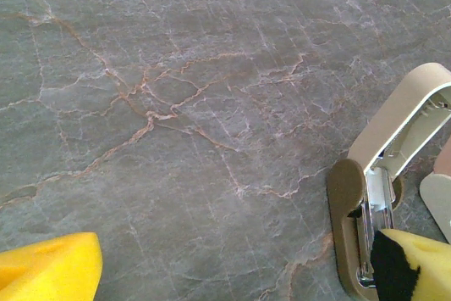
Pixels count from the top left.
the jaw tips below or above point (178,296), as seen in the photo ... Above.
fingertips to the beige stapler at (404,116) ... 94 millimeters.
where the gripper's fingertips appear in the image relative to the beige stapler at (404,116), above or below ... Below.
